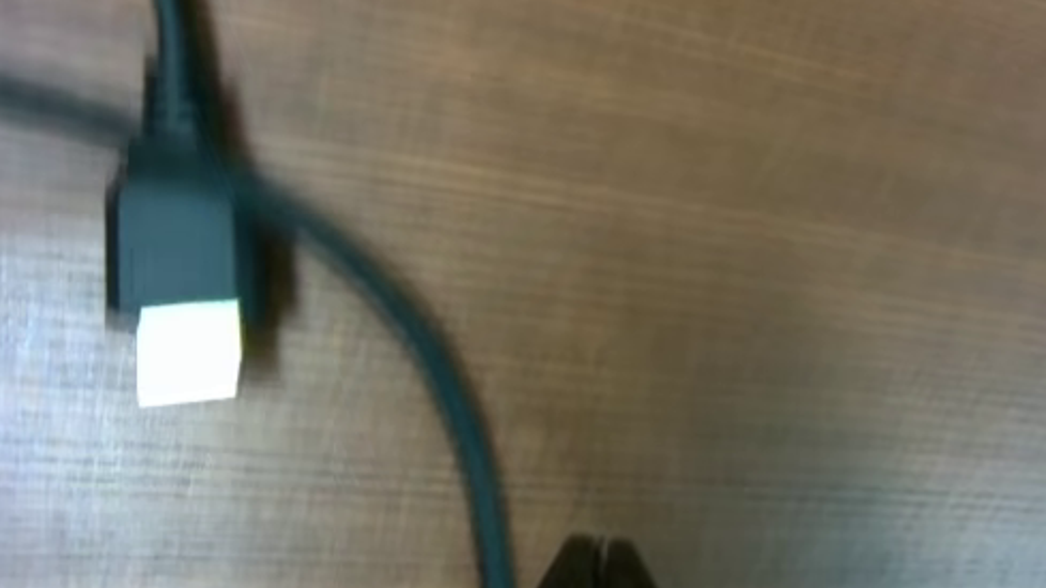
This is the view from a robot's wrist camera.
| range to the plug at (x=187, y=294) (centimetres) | 11 |
